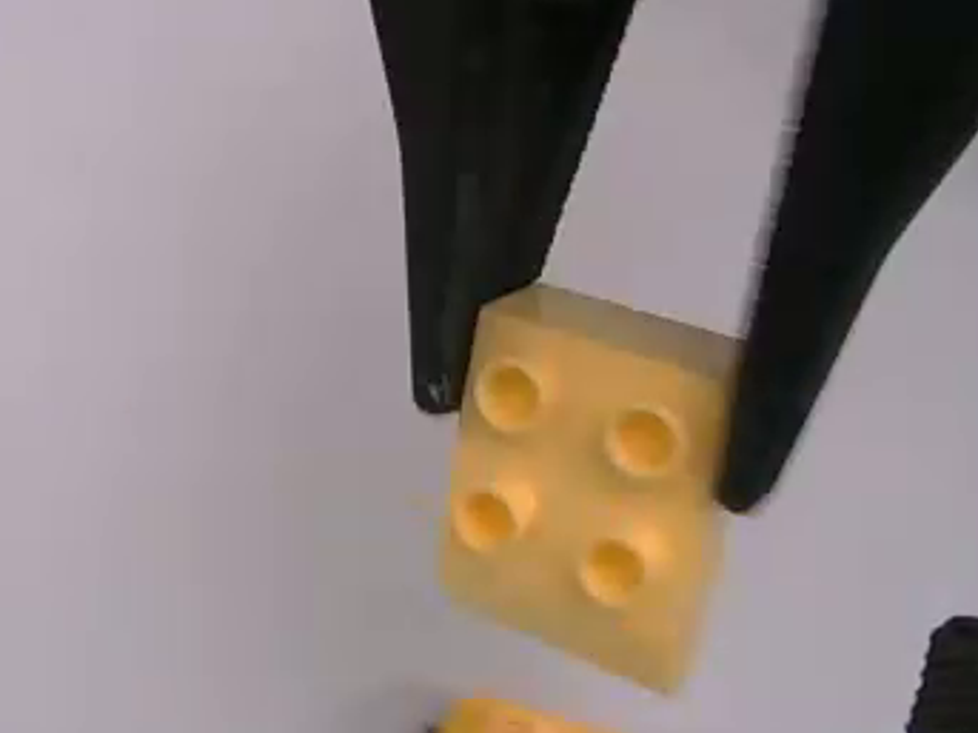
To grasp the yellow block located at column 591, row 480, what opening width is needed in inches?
I'd estimate 1.2 inches.
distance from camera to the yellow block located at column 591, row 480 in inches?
I'd estimate 4.9 inches.
